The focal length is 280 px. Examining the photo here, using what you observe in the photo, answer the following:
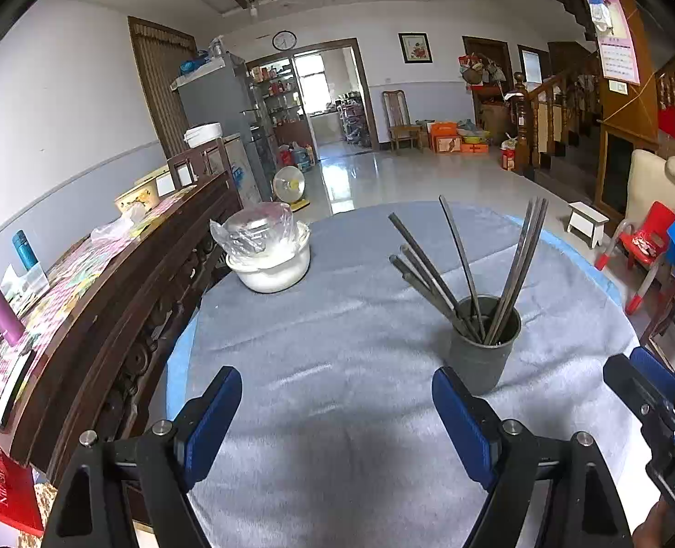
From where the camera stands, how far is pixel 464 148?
3.723 m

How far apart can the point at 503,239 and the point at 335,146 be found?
15.980ft

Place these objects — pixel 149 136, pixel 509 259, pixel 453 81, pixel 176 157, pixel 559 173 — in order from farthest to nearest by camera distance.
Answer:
1. pixel 453 81
2. pixel 559 173
3. pixel 149 136
4. pixel 176 157
5. pixel 509 259

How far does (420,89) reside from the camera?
3.787 metres

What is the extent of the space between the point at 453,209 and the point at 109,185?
197.1cm

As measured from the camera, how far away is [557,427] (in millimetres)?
225

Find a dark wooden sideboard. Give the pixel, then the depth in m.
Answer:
[119, 310], 0.371 m

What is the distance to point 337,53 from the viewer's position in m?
3.660

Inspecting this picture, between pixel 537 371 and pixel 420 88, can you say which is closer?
pixel 537 371

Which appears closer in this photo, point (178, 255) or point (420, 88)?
point (178, 255)

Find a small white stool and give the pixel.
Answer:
(587,221)

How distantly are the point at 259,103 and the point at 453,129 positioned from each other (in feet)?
9.502

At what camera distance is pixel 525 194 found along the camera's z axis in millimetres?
2210

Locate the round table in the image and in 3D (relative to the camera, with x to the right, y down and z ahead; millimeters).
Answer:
(335, 328), at (-3, 89, 452)

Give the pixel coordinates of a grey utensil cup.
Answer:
[484,342]

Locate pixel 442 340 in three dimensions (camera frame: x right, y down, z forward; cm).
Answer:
(15.4, 9.5, 38.4)

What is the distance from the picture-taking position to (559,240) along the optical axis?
0.515m

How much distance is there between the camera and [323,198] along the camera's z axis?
296.3 cm

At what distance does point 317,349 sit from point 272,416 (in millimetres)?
126

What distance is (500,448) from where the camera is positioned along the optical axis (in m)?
0.060

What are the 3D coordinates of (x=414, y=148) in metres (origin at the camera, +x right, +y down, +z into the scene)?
(1.282, -2.114, 4.251)
